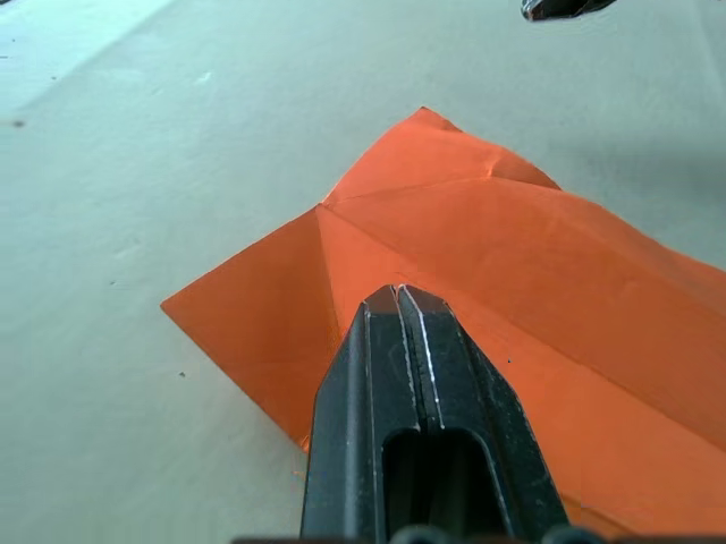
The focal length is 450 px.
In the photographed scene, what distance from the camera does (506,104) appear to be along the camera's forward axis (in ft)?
0.681

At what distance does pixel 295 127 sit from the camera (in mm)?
179

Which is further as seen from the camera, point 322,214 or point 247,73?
point 247,73

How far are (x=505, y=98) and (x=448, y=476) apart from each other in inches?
7.69

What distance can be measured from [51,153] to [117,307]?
72 mm

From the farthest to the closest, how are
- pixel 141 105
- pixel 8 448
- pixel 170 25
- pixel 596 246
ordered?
pixel 170 25, pixel 141 105, pixel 596 246, pixel 8 448

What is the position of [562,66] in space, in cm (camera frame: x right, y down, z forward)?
(10.5, -10.8, 23.5)

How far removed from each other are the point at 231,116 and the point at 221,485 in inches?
5.35

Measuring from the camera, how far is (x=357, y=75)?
20.5 centimetres

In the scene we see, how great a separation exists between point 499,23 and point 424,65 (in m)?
0.068

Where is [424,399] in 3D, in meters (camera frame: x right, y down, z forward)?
(0.008, 0.018, 0.061)

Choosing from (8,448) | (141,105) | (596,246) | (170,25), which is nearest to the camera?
(8,448)

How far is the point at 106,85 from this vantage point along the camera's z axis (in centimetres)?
17.9

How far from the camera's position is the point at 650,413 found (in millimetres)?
115

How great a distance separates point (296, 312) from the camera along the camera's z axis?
0.118 m

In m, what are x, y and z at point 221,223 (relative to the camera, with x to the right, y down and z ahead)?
(-0.046, -0.015, 0.146)

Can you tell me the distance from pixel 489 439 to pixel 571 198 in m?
0.132

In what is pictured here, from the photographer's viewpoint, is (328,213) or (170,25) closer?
(328,213)

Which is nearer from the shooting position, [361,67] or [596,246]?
[596,246]

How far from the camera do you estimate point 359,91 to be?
198 millimetres

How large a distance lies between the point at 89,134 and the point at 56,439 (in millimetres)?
110

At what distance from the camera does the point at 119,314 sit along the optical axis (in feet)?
0.406

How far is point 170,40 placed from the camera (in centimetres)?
20.2
